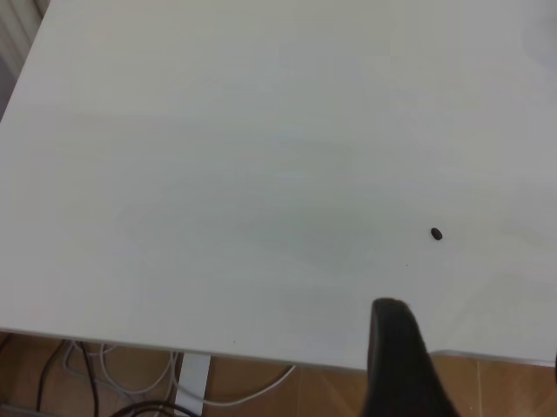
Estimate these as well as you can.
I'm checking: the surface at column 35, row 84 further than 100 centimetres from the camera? no
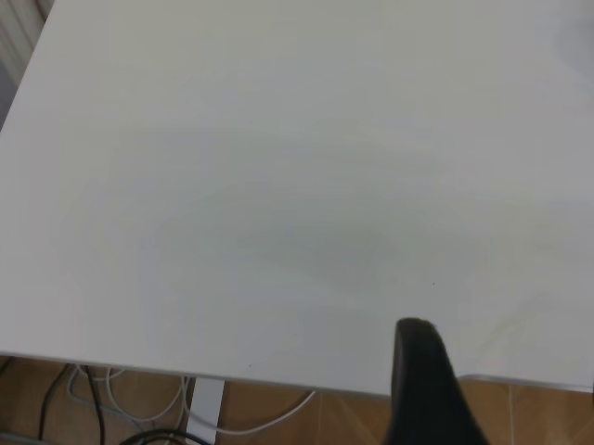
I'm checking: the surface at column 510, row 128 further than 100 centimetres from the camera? no
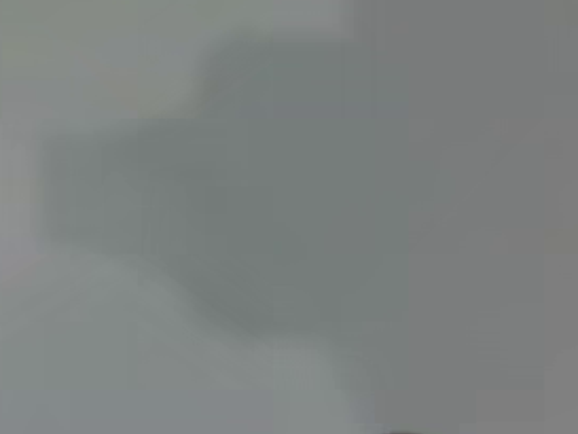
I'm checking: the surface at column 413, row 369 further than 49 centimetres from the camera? no
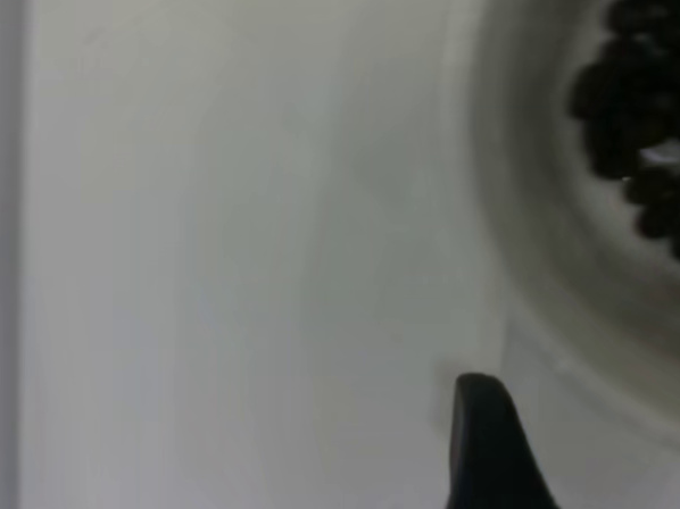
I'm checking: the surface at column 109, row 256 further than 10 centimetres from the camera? yes
